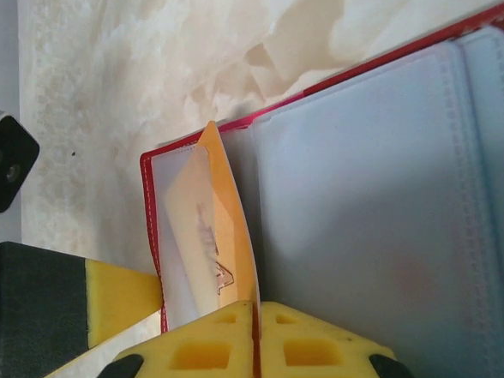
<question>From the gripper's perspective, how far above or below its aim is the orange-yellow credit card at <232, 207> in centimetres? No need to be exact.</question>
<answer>up: 2 cm</answer>
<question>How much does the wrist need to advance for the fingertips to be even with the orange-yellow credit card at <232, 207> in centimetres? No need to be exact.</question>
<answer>approx. 3 cm</answer>
